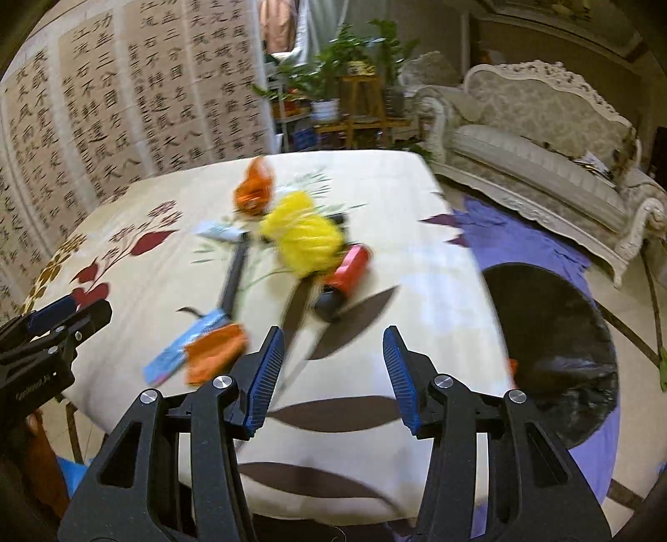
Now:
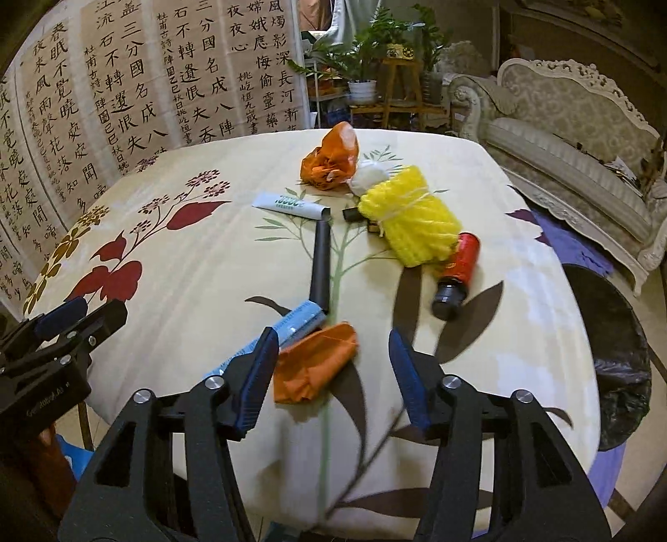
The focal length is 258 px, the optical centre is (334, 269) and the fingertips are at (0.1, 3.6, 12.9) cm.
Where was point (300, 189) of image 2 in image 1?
[233, 216]
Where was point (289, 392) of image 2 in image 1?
[193, 376]
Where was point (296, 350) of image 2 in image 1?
[198, 344]
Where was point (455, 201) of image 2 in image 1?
[373, 213]
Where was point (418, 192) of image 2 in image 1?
[299, 214]
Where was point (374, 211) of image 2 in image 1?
[269, 232]
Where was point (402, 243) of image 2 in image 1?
[292, 258]
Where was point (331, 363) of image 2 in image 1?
[224, 354]
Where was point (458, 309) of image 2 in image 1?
[339, 313]
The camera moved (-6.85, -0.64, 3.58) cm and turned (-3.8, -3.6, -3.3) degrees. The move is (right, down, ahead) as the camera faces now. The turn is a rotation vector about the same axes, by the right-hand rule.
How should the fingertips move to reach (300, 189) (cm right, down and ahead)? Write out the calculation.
In image 1: (233, 216)
Lens distortion: too large to triangulate
Depth by eye ~ 28.2 cm
Right of the camera ~ -3.8 cm
Down from the camera ~ -9.0 cm
Offset = (right, down, depth) - fingertips = (-3.8, -9.0, 28.2) - (0.1, 3.6, 12.9) = (-3.9, -12.6, 15.3) cm
Between the fingers? no
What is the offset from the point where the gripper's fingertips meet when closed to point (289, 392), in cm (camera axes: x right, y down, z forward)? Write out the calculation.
In image 1: (193, 376)
Lens distortion: too large to triangulate
Depth by eye ~ 12.4 cm
Right of the camera ~ -2.4 cm
Down from the camera ~ 6.5 cm
Offset = (right, down, depth) - fingertips = (-2.4, 6.5, 12.4) - (0.1, 3.6, 12.9) = (-2.5, 2.9, -0.5) cm
Between the fingers? no
